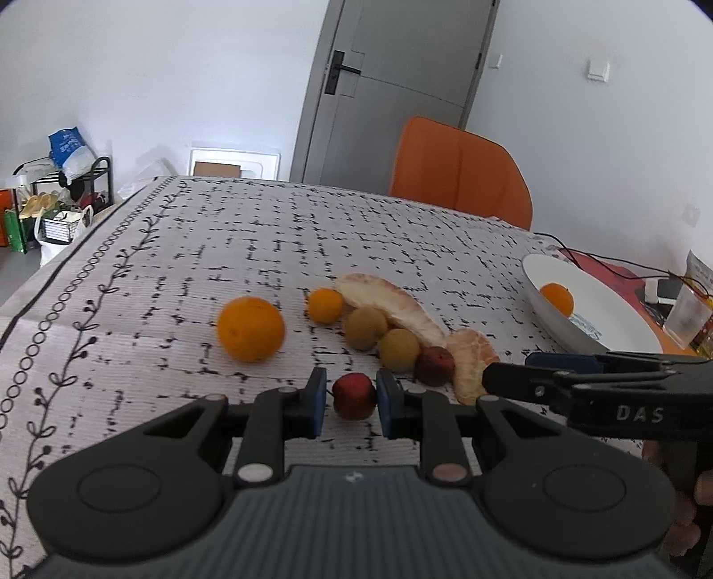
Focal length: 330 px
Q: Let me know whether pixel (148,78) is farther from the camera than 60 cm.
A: Yep
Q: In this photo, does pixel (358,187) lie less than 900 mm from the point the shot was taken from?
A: Nope
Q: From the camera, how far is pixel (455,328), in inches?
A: 10.2 in
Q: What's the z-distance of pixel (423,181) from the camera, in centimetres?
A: 73.9 cm
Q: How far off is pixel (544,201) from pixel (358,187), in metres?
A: 0.958 m
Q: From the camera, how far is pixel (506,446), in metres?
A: 0.065 m
